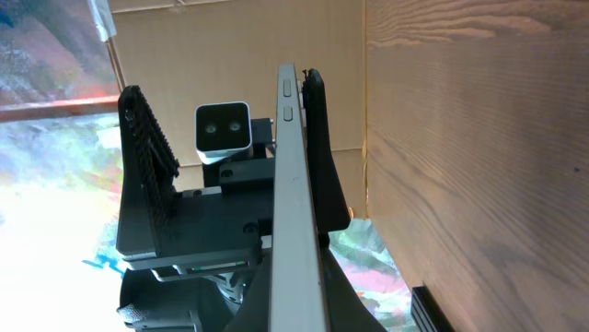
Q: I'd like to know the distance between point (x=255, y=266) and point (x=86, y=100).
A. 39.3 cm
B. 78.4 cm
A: B. 78.4 cm
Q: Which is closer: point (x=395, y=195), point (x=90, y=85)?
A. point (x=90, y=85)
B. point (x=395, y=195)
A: B. point (x=395, y=195)
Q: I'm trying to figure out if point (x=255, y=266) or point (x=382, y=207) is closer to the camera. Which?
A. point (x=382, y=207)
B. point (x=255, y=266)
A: B. point (x=255, y=266)
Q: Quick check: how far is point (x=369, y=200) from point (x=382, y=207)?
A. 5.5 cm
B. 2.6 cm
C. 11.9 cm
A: C. 11.9 cm
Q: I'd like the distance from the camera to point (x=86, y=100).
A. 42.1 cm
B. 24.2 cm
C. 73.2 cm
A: C. 73.2 cm
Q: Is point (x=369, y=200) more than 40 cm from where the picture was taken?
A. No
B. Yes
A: B. Yes
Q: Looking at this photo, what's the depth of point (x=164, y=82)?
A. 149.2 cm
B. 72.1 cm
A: B. 72.1 cm
